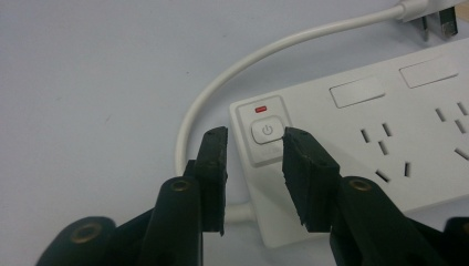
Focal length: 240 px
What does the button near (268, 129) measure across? 19mm.
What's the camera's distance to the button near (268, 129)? 139mm.
